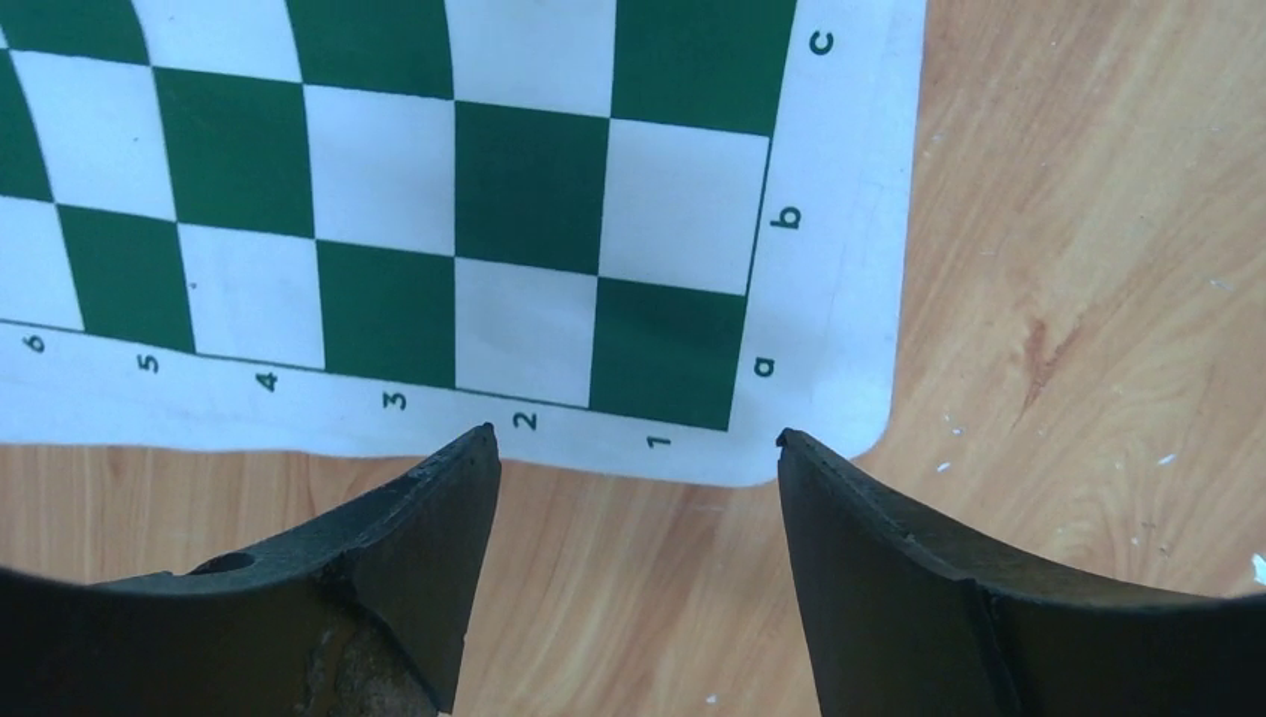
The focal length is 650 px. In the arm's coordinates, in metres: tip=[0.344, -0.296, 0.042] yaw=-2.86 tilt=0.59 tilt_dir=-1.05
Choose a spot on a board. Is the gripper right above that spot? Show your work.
Board: pixel (388, 223)
Going straight down, the gripper lands at: (653, 402)
Error right in the picture ≈ -0.068 m
Error up in the picture ≈ 0.046 m
Picture right, in the arm's axes = (cos(yaw), sin(yaw)) = (cos(-2.86), sin(-2.86)) = (-0.961, -0.278)
Picture up, in the arm's axes = (-sin(yaw), cos(yaw)) = (0.278, -0.961)
Move = error right × picture right + error up × picture up = -0.068 × (-0.961, -0.278) + 0.046 × (0.278, -0.961) = (0.078, -0.025) m
Target = tip + move = (0.344, -0.296) + (0.078, -0.025) = (0.422, -0.321) m
Length of the move = √(0.078² + (-0.025)²) = 0.082 m
Lined up (within 0.02 m)? 0.082 ≥ 0.02, so no
